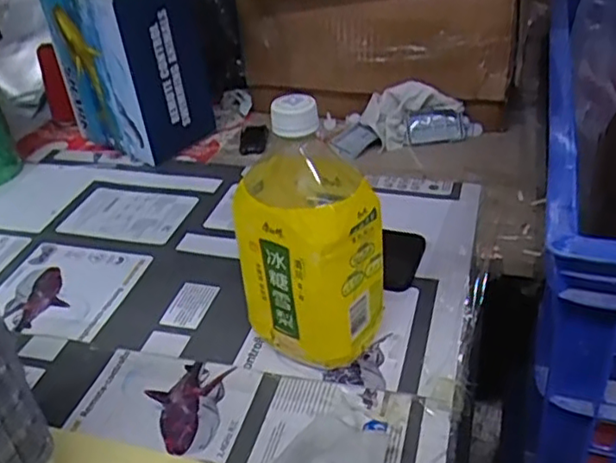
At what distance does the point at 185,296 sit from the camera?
58.4 cm

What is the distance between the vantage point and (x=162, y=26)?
0.739m

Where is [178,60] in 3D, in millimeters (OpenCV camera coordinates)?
(-154, -203, 768)

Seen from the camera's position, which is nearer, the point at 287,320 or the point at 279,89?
the point at 287,320

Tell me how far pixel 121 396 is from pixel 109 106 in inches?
16.32

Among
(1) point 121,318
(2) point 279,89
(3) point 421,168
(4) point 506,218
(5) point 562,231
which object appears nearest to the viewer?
(5) point 562,231

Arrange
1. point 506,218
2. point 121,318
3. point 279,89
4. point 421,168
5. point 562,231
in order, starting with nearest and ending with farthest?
point 562,231 < point 121,318 < point 506,218 < point 421,168 < point 279,89

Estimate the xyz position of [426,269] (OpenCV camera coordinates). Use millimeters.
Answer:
(108, 35, 587)

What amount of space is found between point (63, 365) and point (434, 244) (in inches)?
13.58

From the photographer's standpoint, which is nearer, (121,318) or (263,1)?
(121,318)

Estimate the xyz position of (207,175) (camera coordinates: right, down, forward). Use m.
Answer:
(-0.119, -0.066, 0.768)

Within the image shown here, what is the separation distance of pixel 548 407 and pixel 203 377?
29.5 centimetres

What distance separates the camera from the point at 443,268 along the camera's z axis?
585 mm

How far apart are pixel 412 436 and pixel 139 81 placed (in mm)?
499

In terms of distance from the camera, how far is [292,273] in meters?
0.442

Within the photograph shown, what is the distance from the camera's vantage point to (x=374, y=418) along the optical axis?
45.8 centimetres

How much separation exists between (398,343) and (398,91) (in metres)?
0.371

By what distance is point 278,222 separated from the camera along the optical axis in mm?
426

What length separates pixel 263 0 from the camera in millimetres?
802

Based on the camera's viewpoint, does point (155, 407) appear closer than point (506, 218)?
Yes

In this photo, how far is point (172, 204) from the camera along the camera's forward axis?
27.92 inches

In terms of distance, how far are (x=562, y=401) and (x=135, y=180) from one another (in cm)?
51.6

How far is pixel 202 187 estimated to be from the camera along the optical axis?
2.436 feet
